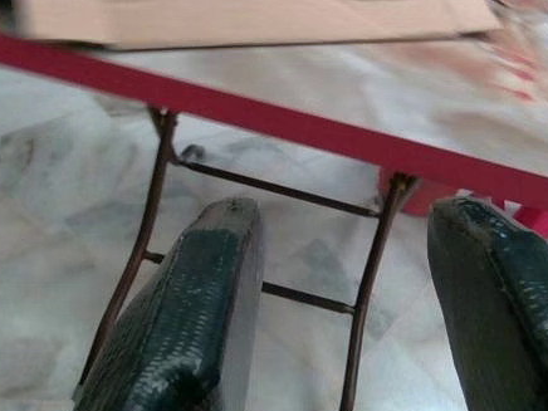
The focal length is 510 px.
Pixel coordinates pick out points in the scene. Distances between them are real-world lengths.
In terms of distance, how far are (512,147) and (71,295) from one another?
0.830 metres

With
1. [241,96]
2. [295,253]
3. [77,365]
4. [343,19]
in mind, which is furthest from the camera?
[295,253]

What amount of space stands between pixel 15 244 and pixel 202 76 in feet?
2.767

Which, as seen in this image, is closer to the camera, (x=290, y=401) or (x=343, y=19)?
(x=343, y=19)

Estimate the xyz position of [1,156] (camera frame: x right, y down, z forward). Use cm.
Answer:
(-54.8, -10.0, 106.0)

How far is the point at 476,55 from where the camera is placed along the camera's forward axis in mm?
269

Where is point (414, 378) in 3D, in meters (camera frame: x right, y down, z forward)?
(0.246, 0.303, 0.896)

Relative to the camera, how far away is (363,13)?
270 millimetres

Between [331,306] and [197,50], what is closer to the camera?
[197,50]

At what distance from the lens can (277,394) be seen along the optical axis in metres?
0.848

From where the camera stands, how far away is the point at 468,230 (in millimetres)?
81

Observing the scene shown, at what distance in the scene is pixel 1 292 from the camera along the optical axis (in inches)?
34.89

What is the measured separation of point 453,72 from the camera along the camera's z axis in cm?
25.3

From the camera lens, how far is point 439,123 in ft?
0.725

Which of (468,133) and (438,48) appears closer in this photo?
(468,133)

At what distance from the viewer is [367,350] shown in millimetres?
919

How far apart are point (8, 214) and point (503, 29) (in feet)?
3.050

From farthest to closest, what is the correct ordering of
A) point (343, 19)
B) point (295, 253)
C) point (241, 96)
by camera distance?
1. point (295, 253)
2. point (343, 19)
3. point (241, 96)

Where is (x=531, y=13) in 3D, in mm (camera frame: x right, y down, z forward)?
(172, -129, 324)

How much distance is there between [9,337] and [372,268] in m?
0.586

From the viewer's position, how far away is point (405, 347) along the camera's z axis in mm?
932

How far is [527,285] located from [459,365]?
2.7cm

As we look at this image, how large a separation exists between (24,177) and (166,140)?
0.434 m
